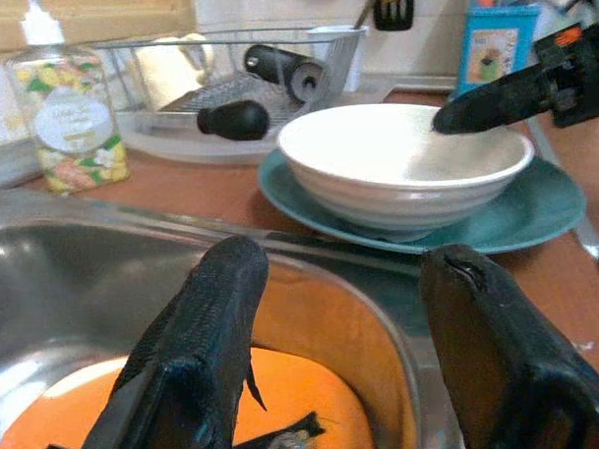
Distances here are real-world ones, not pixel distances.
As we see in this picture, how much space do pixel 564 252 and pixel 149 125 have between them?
0.456 metres

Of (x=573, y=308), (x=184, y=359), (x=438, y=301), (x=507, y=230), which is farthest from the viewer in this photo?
(x=507, y=230)

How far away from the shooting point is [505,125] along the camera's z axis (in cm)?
27.8

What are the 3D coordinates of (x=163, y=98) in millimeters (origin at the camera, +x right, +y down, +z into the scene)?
(-174, -161, 516)

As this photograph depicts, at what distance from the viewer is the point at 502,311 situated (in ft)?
0.225

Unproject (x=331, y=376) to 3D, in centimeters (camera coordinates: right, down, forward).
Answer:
(2.4, 11.1, 28.9)

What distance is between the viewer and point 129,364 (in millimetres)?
64

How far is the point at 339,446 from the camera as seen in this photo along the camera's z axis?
0.241 meters

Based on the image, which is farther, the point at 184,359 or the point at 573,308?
the point at 573,308

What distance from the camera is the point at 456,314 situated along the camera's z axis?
0.263ft

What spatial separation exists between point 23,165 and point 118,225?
0.185m

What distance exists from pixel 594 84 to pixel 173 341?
28.3 centimetres

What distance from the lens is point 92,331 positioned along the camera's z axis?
376 mm

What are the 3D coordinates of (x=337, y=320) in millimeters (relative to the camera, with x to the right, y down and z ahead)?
(26, 64, 263)

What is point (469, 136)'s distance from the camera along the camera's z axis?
0.973 ft

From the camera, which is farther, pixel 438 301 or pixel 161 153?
pixel 161 153

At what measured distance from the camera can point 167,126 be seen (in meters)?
0.489

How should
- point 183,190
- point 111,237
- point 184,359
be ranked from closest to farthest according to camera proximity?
point 184,359
point 111,237
point 183,190

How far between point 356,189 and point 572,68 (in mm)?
159

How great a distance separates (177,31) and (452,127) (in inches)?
22.81

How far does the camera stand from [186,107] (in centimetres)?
52.7

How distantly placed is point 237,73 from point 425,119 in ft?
1.386

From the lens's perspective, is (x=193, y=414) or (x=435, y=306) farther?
(x=435, y=306)
